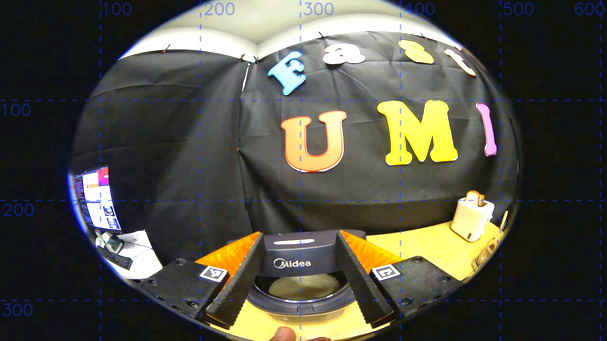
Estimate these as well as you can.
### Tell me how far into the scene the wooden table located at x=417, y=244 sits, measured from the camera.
Depth: 391 millimetres.

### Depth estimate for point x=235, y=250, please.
Estimated at 102 millimetres.

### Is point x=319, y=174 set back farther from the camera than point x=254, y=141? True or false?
false

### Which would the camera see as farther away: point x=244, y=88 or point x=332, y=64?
Point x=244, y=88 is deeper.

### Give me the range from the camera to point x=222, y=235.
That's 648 millimetres.

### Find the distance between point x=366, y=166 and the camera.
About 561 millimetres.

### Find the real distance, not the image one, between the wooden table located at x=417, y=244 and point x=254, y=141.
Close to 929 millimetres.

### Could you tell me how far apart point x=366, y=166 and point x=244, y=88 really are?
I'd say 889 millimetres.

